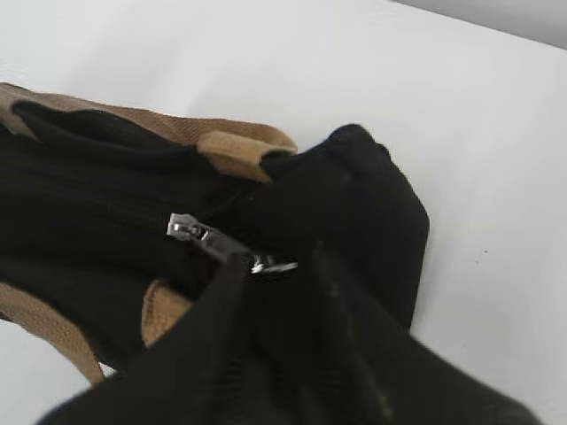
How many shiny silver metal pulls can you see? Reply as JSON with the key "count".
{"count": 1}

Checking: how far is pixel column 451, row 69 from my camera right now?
About 31.5 centimetres.

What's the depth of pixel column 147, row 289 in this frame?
About 14.8 centimetres.

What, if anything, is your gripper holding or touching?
Nothing that I can clearly see.

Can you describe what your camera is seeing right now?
A black fabric item with brown trim and a shiny metal zipper pull lies on a white surface, with blurry dark gripper fingers in the foreground.

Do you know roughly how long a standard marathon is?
A standard marathon is about 42.2 kilometres long.

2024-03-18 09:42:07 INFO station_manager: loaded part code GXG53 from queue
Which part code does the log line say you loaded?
The part code loaded was GXG53.

